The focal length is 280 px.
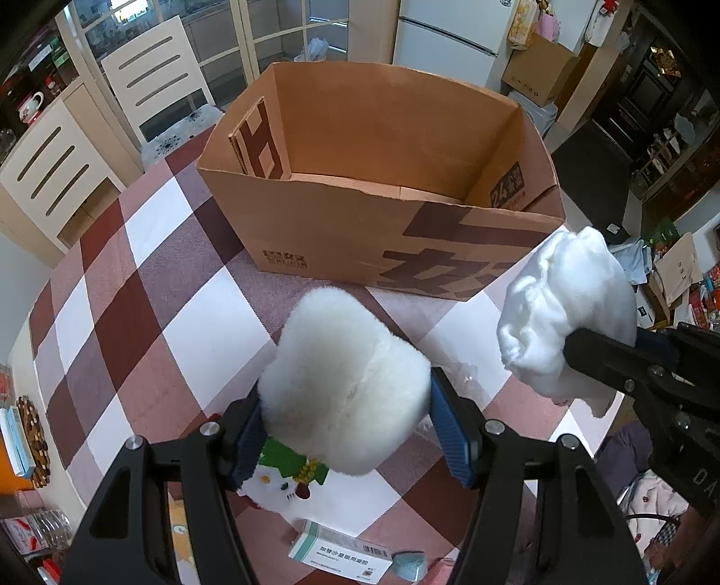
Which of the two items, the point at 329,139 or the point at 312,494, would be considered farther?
the point at 329,139

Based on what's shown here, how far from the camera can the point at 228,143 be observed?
0.514ft

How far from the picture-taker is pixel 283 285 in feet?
0.92

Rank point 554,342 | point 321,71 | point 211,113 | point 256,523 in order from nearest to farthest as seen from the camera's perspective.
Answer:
1. point 554,342
2. point 321,71
3. point 256,523
4. point 211,113

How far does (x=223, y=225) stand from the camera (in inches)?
11.88

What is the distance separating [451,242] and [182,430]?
11.88 inches

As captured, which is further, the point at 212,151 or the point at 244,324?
the point at 244,324

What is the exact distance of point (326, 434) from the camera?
91mm

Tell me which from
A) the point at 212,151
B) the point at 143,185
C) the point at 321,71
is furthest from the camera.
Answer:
the point at 143,185

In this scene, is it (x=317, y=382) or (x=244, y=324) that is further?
(x=244, y=324)

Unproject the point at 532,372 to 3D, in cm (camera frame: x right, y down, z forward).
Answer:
(7.2, 2.9, 9.2)

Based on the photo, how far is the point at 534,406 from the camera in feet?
0.81

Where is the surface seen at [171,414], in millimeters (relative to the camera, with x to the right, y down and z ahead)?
(-193, 121, 231)

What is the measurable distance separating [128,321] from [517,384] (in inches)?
18.22

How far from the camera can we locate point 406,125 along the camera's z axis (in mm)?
227

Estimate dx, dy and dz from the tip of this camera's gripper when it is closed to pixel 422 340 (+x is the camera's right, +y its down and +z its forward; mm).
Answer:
(70, 4, 138)

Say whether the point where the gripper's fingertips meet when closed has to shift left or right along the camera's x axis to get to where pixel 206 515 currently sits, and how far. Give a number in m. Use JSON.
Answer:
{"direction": "left", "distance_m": 0.032}

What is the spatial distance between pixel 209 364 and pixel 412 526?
267 millimetres

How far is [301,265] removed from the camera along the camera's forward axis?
254mm

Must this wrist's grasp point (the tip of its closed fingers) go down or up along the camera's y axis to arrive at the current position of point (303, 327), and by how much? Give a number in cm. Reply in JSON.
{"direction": "up", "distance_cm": 2.5}

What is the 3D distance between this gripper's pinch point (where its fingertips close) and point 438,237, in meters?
0.09

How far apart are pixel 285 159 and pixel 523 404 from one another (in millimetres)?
383

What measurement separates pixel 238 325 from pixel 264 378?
0.19 metres

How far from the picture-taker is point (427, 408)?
0.351 feet

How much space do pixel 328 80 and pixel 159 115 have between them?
113.9 cm

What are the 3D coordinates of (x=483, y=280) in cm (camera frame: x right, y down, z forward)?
(11.4, -1.8, 22.2)

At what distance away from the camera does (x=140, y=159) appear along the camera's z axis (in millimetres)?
745
